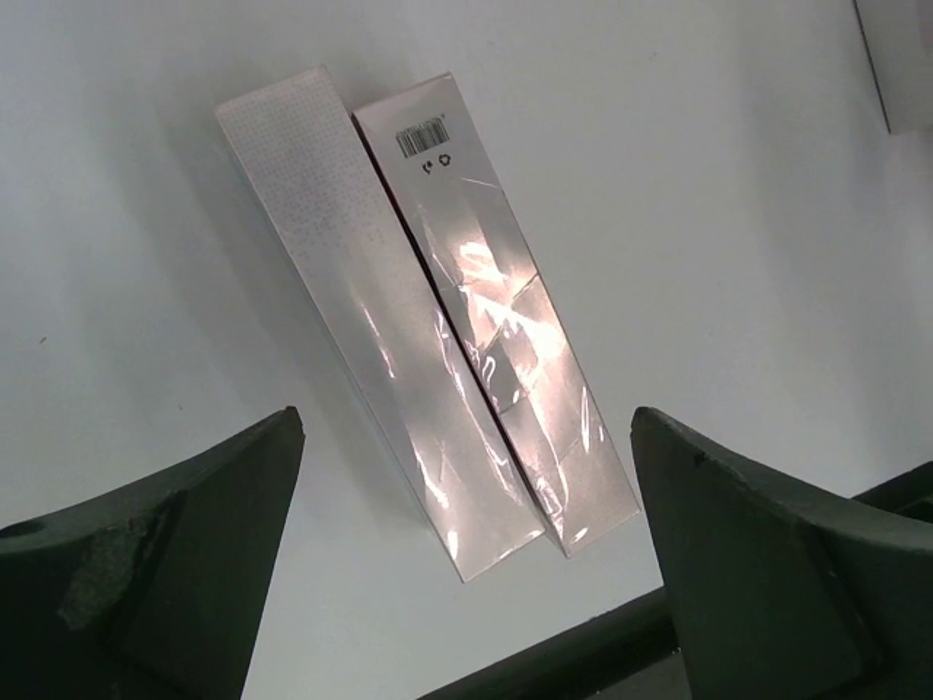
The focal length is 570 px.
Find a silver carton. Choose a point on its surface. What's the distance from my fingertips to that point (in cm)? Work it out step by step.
Where the fingertips would meet: pixel (464, 422), depth ≈ 14.9 cm
Silver carton: pixel (289, 131), depth ≈ 19.3 cm
Ahead = object depth - fingertip depth = 19.3 - 14.9 = 4.4 cm
Right of the fingertips ≈ -6.0 cm
Down from the fingertips ≈ -9.4 cm
Distance = sqrt(ahead^2 + right^2 + down^2) = sqrt(4.4^2 + (-6.0)^2 + (-9.4)^2) = 12.0 cm
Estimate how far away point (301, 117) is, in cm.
19.4
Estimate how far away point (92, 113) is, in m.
0.222
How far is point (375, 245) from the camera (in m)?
0.205
